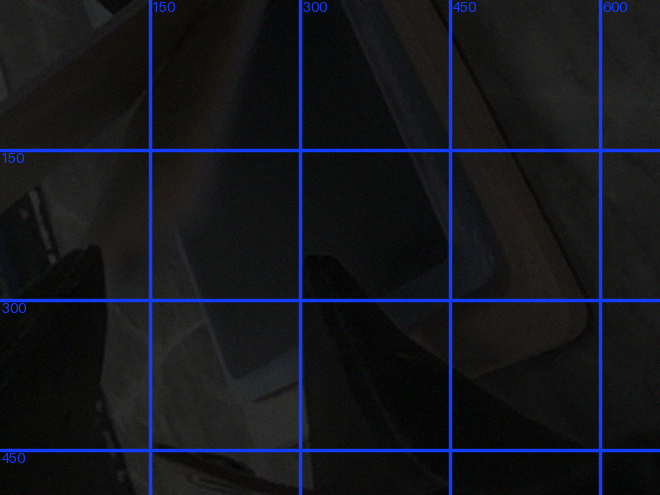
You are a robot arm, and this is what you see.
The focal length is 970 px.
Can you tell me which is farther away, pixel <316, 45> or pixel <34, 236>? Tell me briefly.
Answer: Comparing pixel <316, 45> with pixel <34, 236>, the object at greater depth is pixel <34, 236>.
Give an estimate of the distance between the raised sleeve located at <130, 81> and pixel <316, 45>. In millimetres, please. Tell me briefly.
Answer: Measured point to point, the raised sleeve located at <130, 81> and pixel <316, 45> are 37 millimeters apart.
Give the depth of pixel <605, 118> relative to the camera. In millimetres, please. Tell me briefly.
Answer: From where the picture was taken, pixel <605, 118> is about 119 millimeters away.
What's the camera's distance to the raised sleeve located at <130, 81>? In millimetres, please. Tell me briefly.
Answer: The distance from the camera to the raised sleeve located at <130, 81> is 169 millimeters.
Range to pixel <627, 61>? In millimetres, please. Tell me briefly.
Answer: Pixel <627, 61> sits 114 millimeters from the camera.
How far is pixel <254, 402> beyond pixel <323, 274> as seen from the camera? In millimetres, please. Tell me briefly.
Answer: The additional distance from the camera to pixel <254, 402>, beyond pixel <323, 274>, is 75 millimeters.
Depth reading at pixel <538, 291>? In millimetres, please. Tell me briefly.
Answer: The camera sees pixel <538, 291> at a depth of 132 millimeters.
